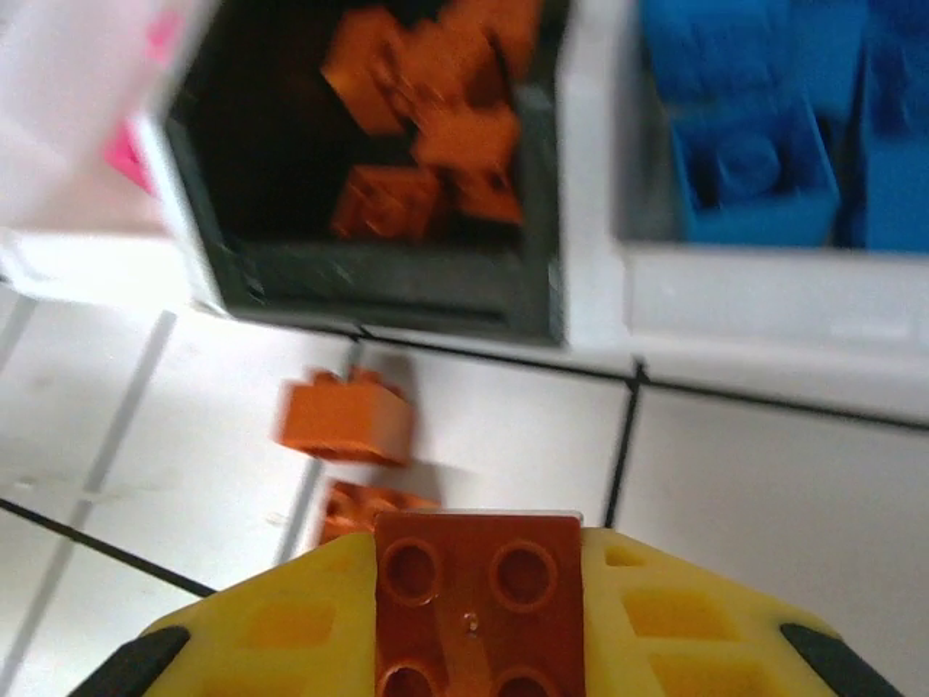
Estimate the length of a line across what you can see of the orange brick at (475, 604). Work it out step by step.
Actual size ~ 2.5 cm
Edge pixels: (376, 604), (582, 604)
Size in the image = 582 - 376 = 206 px
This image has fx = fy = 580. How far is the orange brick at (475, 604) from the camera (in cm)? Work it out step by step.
Depth = focal length * actual size / size in the image = 580 * 2.5 / 206 = 7.0 cm
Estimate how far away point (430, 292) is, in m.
0.164
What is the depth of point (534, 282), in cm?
14.6
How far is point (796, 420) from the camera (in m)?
0.154
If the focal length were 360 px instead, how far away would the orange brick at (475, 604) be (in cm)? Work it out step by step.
Depth = focal length * actual size / size in the image = 360 * 2.5 / 206 = 4.4 cm
